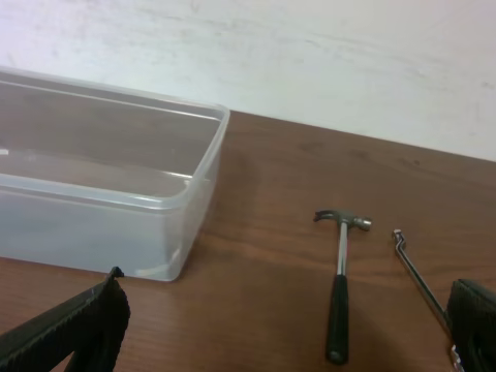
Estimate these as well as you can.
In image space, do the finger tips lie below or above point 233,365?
Above
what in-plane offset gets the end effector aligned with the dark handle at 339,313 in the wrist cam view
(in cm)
4.7 cm to the right and 15.1 cm down
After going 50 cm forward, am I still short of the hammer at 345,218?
No
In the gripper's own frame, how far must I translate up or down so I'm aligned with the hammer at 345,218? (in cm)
13.1 cm down
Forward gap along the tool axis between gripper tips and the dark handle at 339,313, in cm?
14.6 cm
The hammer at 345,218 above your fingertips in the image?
Yes
